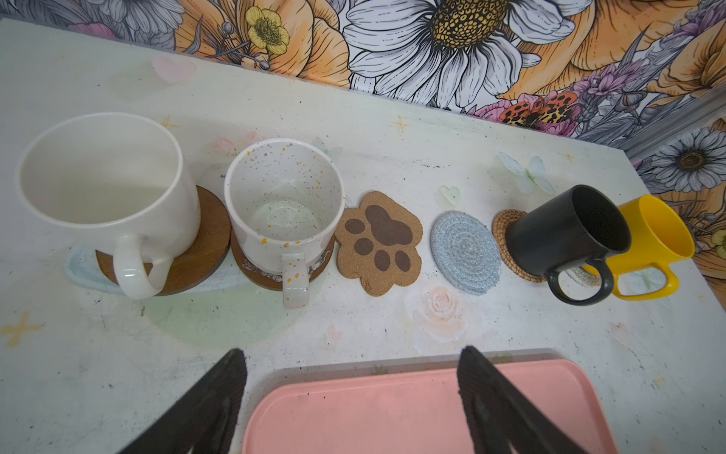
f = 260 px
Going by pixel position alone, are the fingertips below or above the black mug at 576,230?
Below
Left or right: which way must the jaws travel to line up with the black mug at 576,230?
Right
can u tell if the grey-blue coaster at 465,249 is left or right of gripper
Right
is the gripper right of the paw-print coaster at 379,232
No
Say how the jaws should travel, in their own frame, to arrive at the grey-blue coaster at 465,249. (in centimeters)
Right by 15.3 cm, down by 10.0 cm and forward by 22.5 cm
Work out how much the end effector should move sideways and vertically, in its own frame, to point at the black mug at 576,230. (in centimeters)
Right by 24.7 cm and down by 4.9 cm
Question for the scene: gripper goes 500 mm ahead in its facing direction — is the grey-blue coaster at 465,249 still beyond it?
No
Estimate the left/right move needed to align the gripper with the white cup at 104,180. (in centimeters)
Left by 19.0 cm
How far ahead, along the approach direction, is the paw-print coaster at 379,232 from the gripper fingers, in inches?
Roughly 8.5 in
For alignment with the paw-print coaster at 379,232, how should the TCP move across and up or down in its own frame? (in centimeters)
Right by 3.5 cm and down by 6.8 cm
